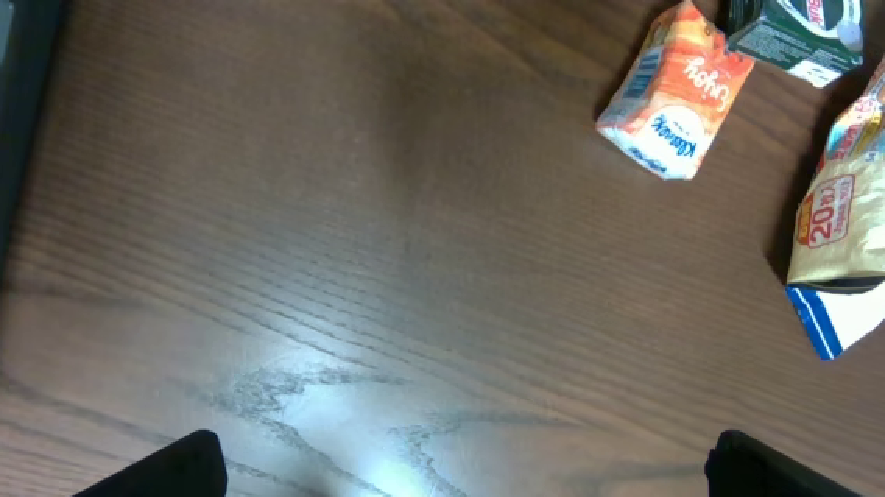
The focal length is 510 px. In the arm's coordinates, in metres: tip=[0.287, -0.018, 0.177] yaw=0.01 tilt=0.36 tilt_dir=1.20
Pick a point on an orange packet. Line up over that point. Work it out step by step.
Orange packet: at (664, 116)
Going straight down, the gripper lands at: (412, 302)
Gap right in the picture ≈ 0.120 m
Gap up in the picture ≈ 0.096 m
Picture right, in the arm's axes = (cos(yaw), sin(yaw)) = (cos(0.01), sin(0.01)) = (1.000, 0.010)
Picture up, in the arm's axes = (-sin(yaw), cos(yaw)) = (-0.010, 1.000)
Move = gap right × picture right + gap up × picture up = 0.120 × (1.000, 0.010) + 0.096 × (-0.010, 1.000) = (0.119, 0.097) m
Goal = tip + move = (0.287, -0.018) + (0.119, 0.097) = (0.406, 0.079) m
Length of the move = √(0.119² + 0.097²) = 0.154 m
Lined up before the move (within 0.02 m)? 0.154 ≥ 0.02, so no
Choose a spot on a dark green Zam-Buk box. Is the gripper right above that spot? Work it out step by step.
Dark green Zam-Buk box: at (795, 33)
Going straight down, the gripper lands at: (412, 302)
Gap right in the picture ≈ 0.177 m
Gap up in the picture ≈ 0.133 m
Picture right, in the arm's axes = (cos(yaw), sin(yaw)) = (cos(0.01), sin(0.01)) = (1.000, 0.010)
Picture up, in the arm's axes = (-sin(yaw), cos(yaw)) = (-0.010, 1.000)
Move = gap right × picture right + gap up × picture up = 0.177 × (1.000, 0.010) + 0.133 × (-0.010, 1.000) = (0.176, 0.135) m
Goal = tip + move = (0.287, -0.018) + (0.176, 0.135) = (0.463, 0.117) m
Length of the move = √(0.176² + 0.135²) = 0.222 m
Lined up (within 0.02 m)? 0.222 ≥ 0.02, so no
